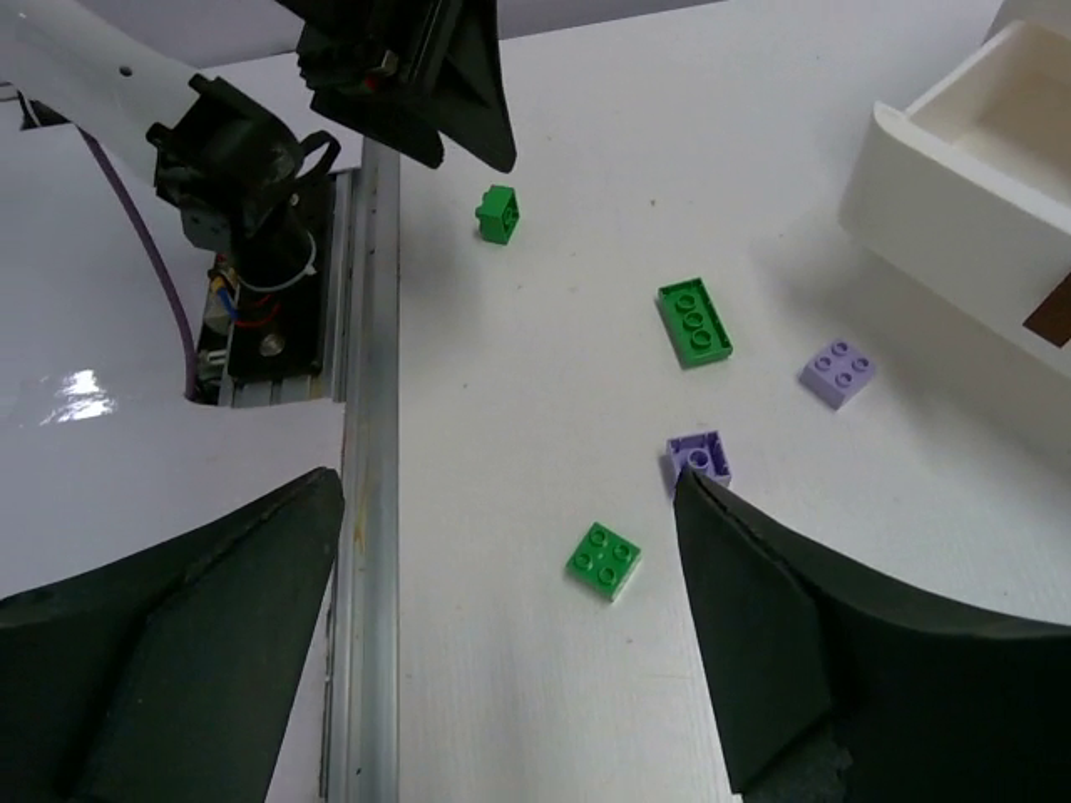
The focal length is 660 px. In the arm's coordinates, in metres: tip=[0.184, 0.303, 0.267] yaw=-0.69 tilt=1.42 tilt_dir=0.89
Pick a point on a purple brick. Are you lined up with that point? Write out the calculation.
Purple brick: at (839, 372)
Spot straight below the gripper: (571, 666)
Error right in the picture ≈ 0.174 m
Error up in the picture ≈ 0.167 m
Picture right, in the arm's axes = (cos(yaw), sin(yaw)) = (cos(-0.69), sin(-0.69)) = (0.771, -0.637)
Picture up, in the arm's axes = (-sin(yaw), cos(yaw)) = (0.637, 0.771)
Move = error right × picture right + error up × picture up = 0.174 × (0.771, -0.637) + 0.167 × (0.637, 0.771) = (0.241, 0.018) m
Goal = tip + move = (0.184, 0.303) + (0.241, 0.018) = (0.425, 0.321) m
Distance to move = √(0.241² + 0.018²) = 0.242 m
Lined up (within 0.02 m)? 0.242 ≥ 0.02, so no
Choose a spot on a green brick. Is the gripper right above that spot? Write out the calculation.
Green brick: at (696, 330)
Spot straight below the gripper: (571, 666)
Error right in the picture ≈ 0.092 m
Error up in the picture ≈ 0.212 m
Picture right, in the arm's axes = (cos(yaw), sin(yaw)) = (cos(-0.69), sin(-0.69)) = (0.771, -0.637)
Picture up, in the arm's axes = (-sin(yaw), cos(yaw)) = (0.637, 0.771)
Move = error right × picture right + error up × picture up = 0.092 × (0.771, -0.637) + 0.212 × (0.637, 0.771) = (0.206, 0.105) m
Goal = tip + move = (0.184, 0.303) + (0.206, 0.105) = (0.390, 0.408) m
Distance to move = √(0.206² + 0.105²) = 0.231 m
Lined up (within 0.02 m)? 0.231 ≥ 0.02, so no
